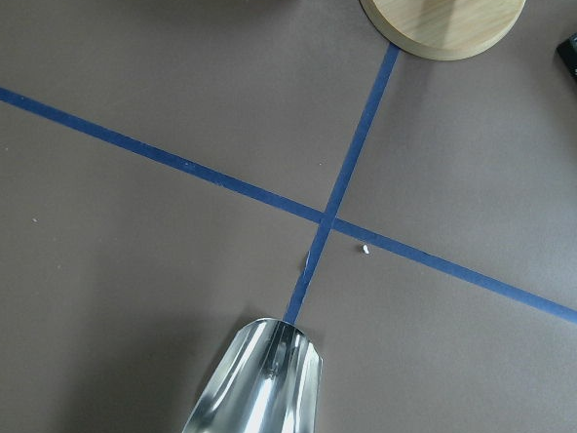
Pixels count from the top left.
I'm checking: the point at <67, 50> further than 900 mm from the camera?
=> no
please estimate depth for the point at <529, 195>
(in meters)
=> 0.380
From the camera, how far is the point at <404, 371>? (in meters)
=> 0.369
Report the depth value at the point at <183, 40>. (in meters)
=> 0.366
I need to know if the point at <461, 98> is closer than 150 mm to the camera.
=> no
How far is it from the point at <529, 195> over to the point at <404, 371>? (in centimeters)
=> 18.2
